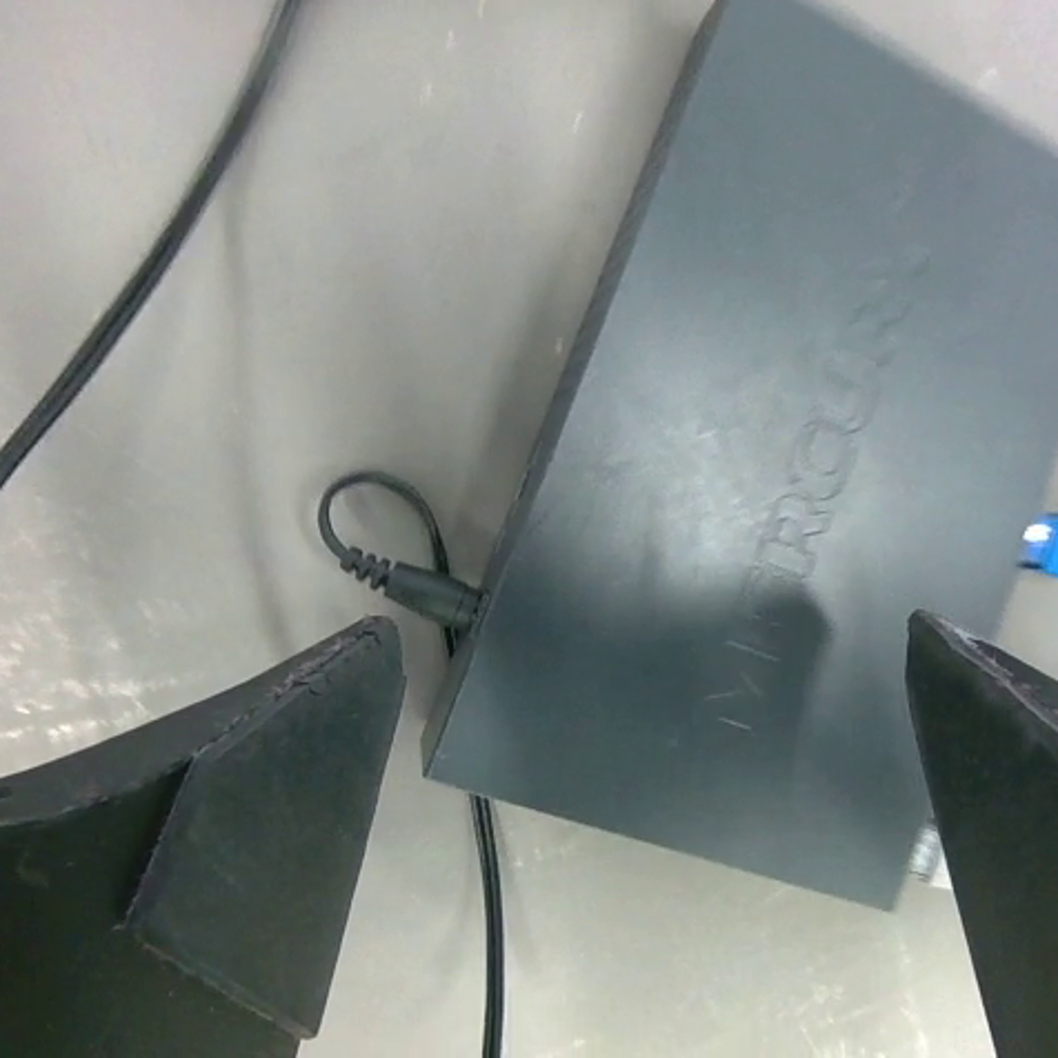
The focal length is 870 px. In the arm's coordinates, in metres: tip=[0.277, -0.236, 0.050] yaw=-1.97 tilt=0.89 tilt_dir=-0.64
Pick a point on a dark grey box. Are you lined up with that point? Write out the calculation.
Dark grey box: at (814, 407)
Where the gripper would land, going straight down: (637, 630)
Offset right in the image ≈ 0.035 m
Offset up in the image ≈ 0.042 m
Image right, in the arm's axes = (cos(yaw), sin(yaw)) = (cos(-1.97), sin(-1.97)) = (-0.389, -0.921)
Image up, in the arm's axes = (-sin(yaw), cos(yaw)) = (0.921, -0.389)
Move = offset right × image right + offset up × image up = 0.035 × (-0.389, -0.921) + 0.042 × (0.921, -0.389) = (0.025, -0.049) m
Target = tip + move = (0.277, -0.236) + (0.025, -0.049) = (0.302, -0.285) m
Length of the move = √(0.025² + (-0.049)²) = 0.055 m
Lined up (within 0.02 m)? 0.055 ≥ 0.02, so no
